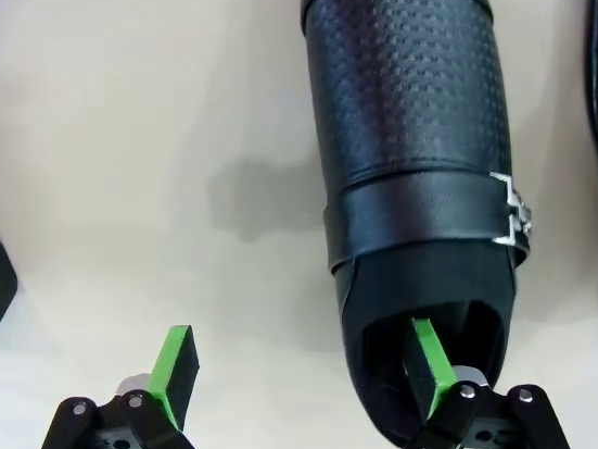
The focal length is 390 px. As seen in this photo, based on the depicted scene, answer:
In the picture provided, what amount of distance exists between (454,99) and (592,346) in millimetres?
261

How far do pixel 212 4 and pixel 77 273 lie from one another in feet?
0.647

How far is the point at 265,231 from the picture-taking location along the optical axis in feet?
0.715

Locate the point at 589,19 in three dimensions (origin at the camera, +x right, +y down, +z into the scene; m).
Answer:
(0.156, -0.108, 0.147)

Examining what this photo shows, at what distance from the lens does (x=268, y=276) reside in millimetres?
232

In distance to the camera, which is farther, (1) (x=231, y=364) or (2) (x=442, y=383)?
(1) (x=231, y=364)

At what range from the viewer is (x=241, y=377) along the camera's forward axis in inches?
10.76

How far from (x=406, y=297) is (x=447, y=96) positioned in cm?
6.5

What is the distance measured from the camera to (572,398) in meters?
0.270

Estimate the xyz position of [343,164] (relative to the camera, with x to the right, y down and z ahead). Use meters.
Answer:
(0.015, -0.020, 0.130)

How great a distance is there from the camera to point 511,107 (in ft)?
0.577

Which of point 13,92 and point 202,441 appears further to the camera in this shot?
point 202,441

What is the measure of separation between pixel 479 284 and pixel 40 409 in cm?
45.8

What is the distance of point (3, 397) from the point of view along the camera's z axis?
35.0 centimetres

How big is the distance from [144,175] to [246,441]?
9.73 inches

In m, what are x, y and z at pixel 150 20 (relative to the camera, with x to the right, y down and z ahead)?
(-0.075, -0.103, 0.171)

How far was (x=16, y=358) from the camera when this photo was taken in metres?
0.305

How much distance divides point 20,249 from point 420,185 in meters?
0.278

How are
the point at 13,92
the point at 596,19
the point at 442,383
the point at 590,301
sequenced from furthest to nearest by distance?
the point at 590,301
the point at 13,92
the point at 596,19
the point at 442,383

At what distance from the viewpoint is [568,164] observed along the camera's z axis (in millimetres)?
185

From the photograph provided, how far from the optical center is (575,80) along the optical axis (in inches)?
6.47

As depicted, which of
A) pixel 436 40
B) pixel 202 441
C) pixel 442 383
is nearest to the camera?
pixel 442 383

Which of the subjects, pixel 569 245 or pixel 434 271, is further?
pixel 569 245
